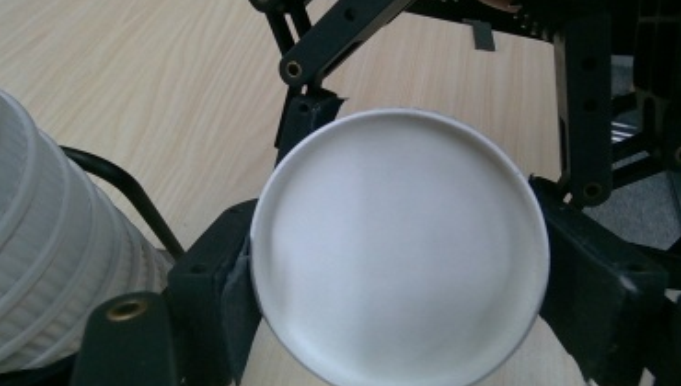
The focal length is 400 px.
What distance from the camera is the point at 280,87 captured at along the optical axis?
1.170ft

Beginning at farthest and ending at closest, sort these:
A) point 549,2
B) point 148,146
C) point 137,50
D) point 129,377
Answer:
point 137,50, point 148,146, point 549,2, point 129,377

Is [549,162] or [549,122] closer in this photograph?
[549,162]

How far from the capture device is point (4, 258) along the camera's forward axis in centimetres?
9.7

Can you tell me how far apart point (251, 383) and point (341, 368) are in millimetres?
172

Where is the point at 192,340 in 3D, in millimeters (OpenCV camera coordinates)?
(-26, 26, 70)

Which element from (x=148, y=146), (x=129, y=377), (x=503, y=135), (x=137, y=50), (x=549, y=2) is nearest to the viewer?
(x=129, y=377)

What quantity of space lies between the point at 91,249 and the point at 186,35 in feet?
1.057

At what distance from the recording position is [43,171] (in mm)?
103

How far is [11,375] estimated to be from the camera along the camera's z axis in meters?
0.112

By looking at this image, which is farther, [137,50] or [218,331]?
[137,50]

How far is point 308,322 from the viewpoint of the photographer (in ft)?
0.254

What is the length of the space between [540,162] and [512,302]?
0.292 m

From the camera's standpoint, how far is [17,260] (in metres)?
0.100

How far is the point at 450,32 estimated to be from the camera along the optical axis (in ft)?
1.379

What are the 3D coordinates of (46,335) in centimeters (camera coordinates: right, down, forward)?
(-8.3, 4.1, 11.6)

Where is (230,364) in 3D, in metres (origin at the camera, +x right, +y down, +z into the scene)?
(-0.019, 0.030, 0.070)

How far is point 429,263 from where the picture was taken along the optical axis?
0.074m

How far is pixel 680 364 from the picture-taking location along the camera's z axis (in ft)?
0.180

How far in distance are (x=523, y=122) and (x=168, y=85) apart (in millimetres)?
313

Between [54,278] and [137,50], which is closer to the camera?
[54,278]

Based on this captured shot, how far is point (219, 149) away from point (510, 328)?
11.04 inches
